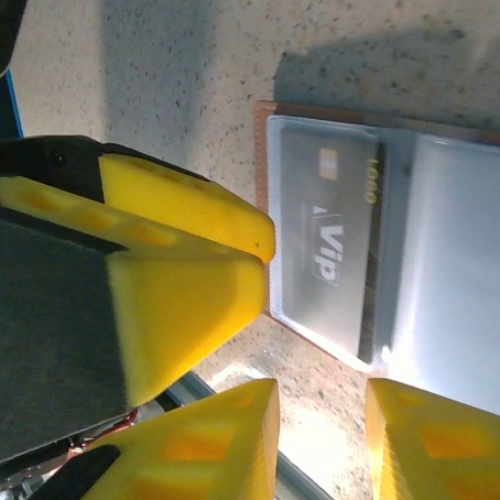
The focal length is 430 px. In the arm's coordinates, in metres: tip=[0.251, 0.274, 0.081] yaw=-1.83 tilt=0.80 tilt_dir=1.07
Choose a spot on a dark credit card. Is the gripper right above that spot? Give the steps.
Dark credit card: pixel (330, 247)
Going straight down, the gripper lands at: (457, 311)
Gap right in the picture ≈ -0.052 m
Gap up in the picture ≈ 0.010 m
Picture right, in the arm's axes = (cos(yaw), sin(yaw)) = (cos(-1.83), sin(-1.83)) = (-0.256, -0.967)
Picture up, in the arm's axes = (-sin(yaw), cos(yaw)) = (0.967, -0.256)
Move = gap right × picture right + gap up × picture up = -0.052 × (-0.256, -0.967) + 0.010 × (0.967, -0.256) = (0.023, 0.048) m
New position = tip + move = (0.251, 0.274) + (0.023, 0.048) = (0.274, 0.322) m
Length of the move = √(0.023² + 0.048²) = 0.053 m
Lined up (within 0.02 m)? 0.053 ≥ 0.02, so no
